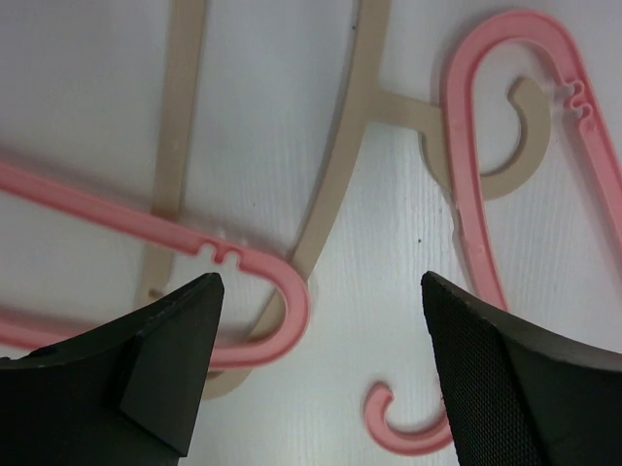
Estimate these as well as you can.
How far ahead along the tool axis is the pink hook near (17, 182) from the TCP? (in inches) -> 2.8in
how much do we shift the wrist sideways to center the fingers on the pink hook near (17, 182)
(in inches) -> left by 6.5in
